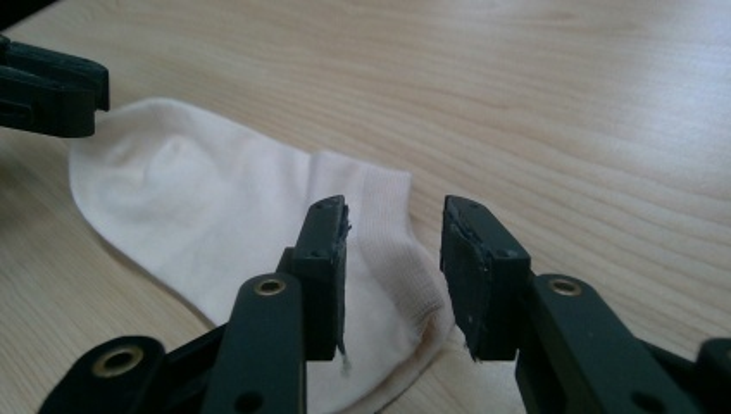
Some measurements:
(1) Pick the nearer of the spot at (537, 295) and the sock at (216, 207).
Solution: the spot at (537, 295)
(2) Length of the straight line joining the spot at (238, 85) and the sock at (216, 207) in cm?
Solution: 10.4 centimetres
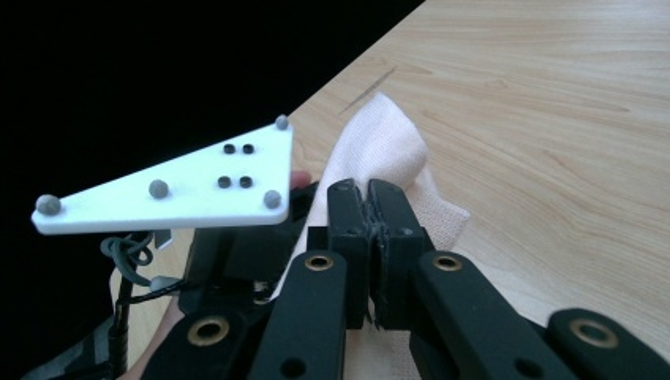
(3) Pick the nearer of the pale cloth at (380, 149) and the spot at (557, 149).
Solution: the pale cloth at (380, 149)
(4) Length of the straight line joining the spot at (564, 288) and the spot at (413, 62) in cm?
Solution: 28.8 centimetres
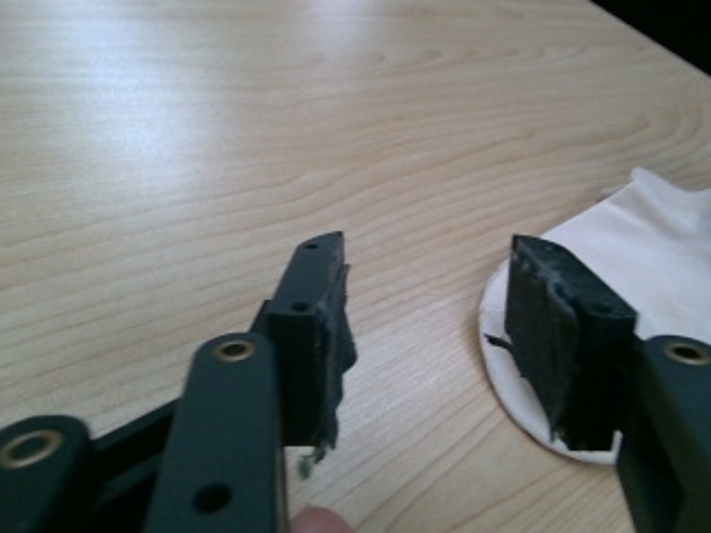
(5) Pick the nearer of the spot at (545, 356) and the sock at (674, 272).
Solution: the spot at (545, 356)
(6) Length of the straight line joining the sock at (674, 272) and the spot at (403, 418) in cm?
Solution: 15.5 centimetres
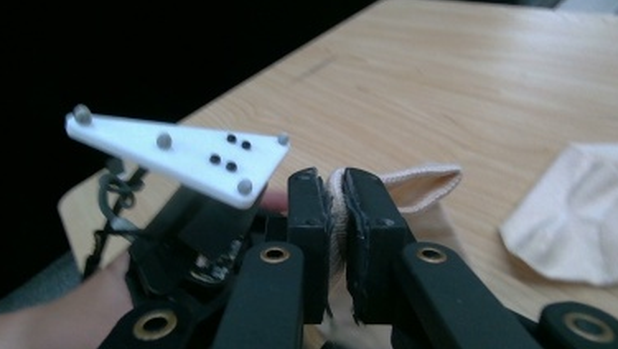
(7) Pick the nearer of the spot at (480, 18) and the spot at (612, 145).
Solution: the spot at (612, 145)
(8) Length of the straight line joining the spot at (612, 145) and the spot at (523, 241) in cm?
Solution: 11.8 centimetres
